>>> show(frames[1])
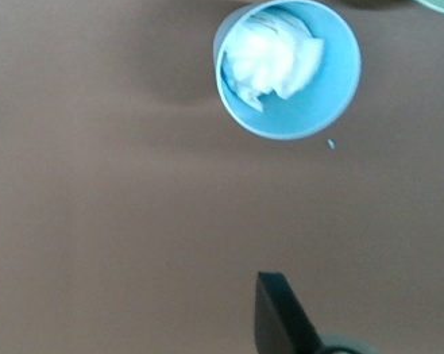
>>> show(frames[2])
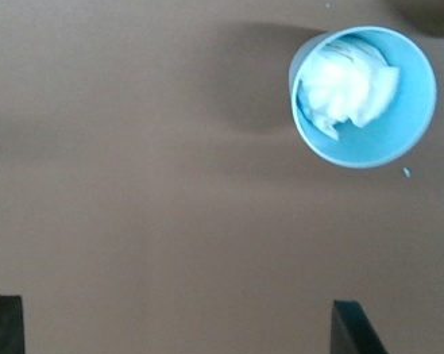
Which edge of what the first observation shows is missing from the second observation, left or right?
right
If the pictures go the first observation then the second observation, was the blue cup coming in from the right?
no
